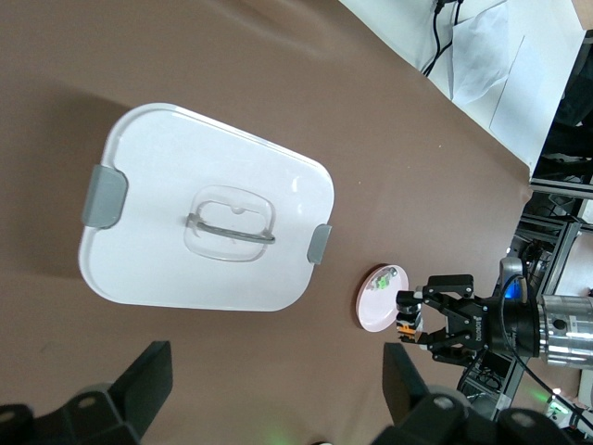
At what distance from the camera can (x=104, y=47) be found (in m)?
0.471

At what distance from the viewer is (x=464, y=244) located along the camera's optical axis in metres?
1.123

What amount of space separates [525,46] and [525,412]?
128.5 centimetres

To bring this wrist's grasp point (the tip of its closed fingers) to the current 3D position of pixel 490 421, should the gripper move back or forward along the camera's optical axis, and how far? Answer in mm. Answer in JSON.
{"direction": "back", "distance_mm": 57}

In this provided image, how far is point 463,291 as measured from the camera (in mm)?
487

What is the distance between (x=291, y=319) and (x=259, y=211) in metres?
0.365

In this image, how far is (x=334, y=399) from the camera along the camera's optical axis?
0.934 metres

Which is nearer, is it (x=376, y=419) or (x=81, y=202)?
(x=81, y=202)

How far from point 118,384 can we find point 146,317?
0.523m

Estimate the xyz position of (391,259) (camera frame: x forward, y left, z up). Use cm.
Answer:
(92.8, -23.8, -8.4)

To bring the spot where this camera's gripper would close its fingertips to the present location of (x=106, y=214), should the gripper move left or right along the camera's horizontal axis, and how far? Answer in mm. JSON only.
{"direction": "left", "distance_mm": 194}

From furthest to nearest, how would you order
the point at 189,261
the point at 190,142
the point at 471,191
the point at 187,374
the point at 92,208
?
the point at 471,191, the point at 187,374, the point at 189,261, the point at 190,142, the point at 92,208

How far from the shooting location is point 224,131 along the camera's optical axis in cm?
43.2

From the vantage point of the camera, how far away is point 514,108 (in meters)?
1.108

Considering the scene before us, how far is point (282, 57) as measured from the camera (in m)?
0.617

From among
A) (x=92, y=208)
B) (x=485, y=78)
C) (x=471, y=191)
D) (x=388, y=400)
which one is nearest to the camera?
(x=388, y=400)

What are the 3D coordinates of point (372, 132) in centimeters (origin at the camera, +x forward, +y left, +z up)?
(78.0, -15.8, 20.5)

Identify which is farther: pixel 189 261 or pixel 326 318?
pixel 326 318

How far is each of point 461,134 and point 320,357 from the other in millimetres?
696

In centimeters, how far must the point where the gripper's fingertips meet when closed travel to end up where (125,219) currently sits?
30.0

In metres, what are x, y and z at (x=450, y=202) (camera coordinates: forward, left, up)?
(1.019, -0.431, 0.068)

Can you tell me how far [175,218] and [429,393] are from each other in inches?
14.53

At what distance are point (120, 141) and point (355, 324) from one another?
0.710 meters

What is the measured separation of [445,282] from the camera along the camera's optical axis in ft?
1.668

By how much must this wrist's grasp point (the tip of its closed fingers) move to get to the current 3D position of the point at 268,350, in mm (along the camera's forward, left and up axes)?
(599, 56, -202)

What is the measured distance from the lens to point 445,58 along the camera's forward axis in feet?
2.834

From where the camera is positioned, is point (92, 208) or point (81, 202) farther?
point (81, 202)
